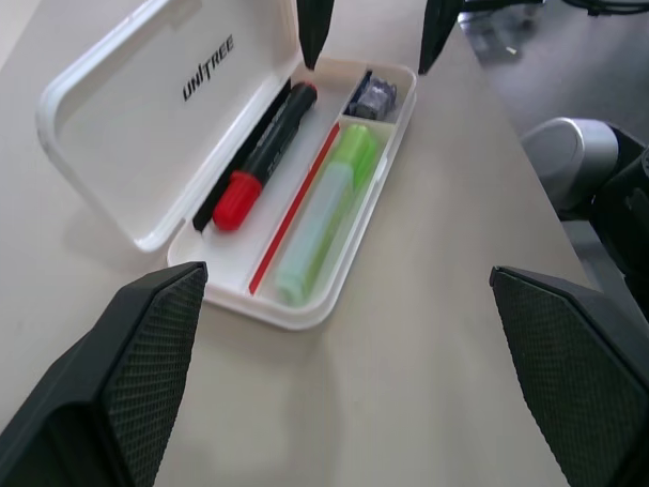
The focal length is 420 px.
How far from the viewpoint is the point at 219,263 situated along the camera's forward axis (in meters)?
0.214

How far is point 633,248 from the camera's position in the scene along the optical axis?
1.095 ft

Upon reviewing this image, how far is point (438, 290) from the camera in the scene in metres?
0.197

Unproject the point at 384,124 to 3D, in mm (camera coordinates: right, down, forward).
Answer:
(35, -71, 252)

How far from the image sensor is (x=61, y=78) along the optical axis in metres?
0.145

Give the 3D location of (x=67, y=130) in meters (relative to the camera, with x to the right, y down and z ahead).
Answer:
(-0.091, -0.041, 0.149)

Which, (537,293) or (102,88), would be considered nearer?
(537,293)

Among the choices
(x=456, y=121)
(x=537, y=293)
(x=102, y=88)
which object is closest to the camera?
(x=537, y=293)

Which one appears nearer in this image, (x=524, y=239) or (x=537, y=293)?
(x=537, y=293)

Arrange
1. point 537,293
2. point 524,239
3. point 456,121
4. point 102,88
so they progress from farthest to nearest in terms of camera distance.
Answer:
point 456,121 → point 524,239 → point 102,88 → point 537,293

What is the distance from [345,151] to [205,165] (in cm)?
7.8

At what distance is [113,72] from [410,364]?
0.546 ft

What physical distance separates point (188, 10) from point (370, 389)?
186mm

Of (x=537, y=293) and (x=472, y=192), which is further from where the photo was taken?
(x=472, y=192)

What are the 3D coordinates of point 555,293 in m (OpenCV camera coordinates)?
(0.043, 0.009, 0.079)

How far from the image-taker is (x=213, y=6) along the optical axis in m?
0.208

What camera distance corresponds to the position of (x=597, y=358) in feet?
0.214

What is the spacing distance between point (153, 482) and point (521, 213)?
0.680 ft

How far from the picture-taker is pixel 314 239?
0.677ft

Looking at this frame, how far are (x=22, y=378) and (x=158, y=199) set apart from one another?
0.104 metres

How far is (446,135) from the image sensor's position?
0.262 meters

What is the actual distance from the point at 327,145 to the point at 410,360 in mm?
133

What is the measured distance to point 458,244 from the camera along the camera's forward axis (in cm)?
21.2
